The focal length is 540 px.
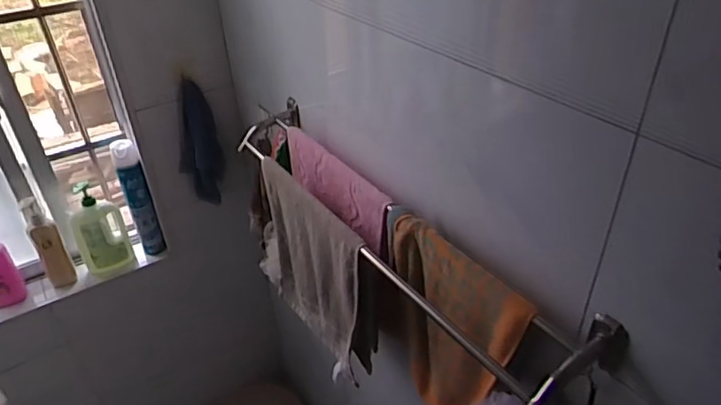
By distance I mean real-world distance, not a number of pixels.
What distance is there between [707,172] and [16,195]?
57.29 inches

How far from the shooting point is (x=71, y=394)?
1.78 metres

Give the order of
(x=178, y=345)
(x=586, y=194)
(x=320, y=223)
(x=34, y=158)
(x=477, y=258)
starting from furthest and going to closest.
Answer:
(x=178, y=345)
(x=34, y=158)
(x=320, y=223)
(x=477, y=258)
(x=586, y=194)

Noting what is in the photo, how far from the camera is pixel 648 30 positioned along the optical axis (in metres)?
0.48

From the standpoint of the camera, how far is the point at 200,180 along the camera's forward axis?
4.652 feet

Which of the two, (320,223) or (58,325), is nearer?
(320,223)

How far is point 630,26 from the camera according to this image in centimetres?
49.4

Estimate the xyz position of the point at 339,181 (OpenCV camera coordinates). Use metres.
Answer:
(-0.037, -0.037, 0.964)

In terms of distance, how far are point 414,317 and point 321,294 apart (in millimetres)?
212

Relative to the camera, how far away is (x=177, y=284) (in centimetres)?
189.6

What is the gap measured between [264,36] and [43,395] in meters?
1.39

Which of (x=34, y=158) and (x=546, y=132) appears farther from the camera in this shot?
(x=34, y=158)

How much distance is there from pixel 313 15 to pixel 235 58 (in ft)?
1.48

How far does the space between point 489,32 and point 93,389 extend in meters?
1.76

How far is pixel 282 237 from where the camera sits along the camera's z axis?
112.7 centimetres

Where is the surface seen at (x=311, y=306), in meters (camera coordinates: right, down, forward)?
(-0.101, 0.213, 1.114)

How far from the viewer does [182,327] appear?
1.91 m

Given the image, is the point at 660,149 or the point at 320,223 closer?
the point at 660,149

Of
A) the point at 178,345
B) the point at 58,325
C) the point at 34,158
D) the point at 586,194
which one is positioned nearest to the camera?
the point at 586,194

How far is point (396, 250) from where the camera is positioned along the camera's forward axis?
853mm

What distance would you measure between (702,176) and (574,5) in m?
0.21

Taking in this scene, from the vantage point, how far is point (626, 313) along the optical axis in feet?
1.95

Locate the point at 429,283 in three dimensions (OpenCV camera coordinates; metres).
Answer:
(0.102, 0.121, 0.808)
